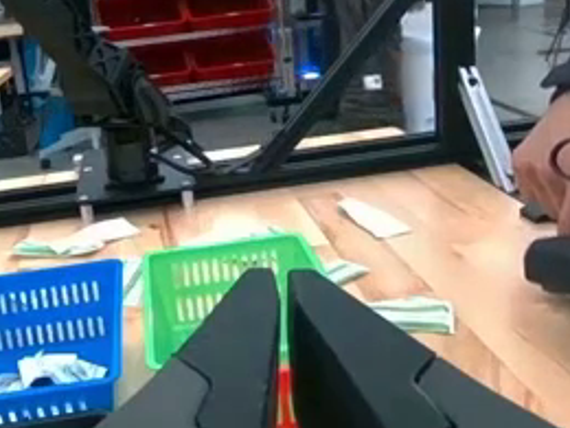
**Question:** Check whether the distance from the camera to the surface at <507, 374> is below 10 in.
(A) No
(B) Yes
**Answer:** (A) No

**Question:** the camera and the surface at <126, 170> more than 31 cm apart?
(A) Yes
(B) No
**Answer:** (A) Yes

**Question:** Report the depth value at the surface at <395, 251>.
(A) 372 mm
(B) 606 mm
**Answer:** (B) 606 mm

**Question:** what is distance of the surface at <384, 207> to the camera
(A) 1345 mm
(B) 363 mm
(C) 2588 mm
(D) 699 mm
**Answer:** (D) 699 mm

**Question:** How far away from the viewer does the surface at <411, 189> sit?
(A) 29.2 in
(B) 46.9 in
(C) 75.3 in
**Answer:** (A) 29.2 in

